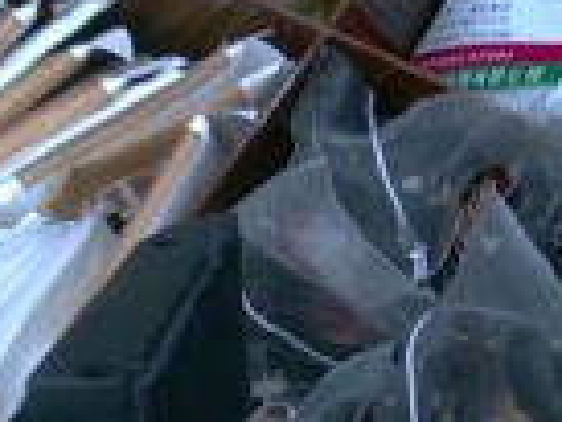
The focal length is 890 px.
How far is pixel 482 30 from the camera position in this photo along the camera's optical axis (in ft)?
0.625

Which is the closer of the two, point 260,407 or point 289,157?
point 260,407

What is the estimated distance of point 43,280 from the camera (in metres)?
0.158

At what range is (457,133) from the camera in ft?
0.500

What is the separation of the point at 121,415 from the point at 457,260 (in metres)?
0.085

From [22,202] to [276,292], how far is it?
0.158ft

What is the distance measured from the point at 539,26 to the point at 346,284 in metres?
0.073

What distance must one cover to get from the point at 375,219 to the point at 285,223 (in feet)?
0.049

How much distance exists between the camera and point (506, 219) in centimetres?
14.0

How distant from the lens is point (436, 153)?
0.151 m

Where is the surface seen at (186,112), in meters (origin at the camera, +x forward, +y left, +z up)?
(0.166, 0.016, 0.018)

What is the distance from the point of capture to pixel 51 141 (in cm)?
17.4

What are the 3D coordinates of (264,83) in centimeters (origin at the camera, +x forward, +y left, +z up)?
(16.6, 0.2, 2.3)

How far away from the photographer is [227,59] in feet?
0.551

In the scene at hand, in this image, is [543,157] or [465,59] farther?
[465,59]

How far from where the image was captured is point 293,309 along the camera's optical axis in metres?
0.150
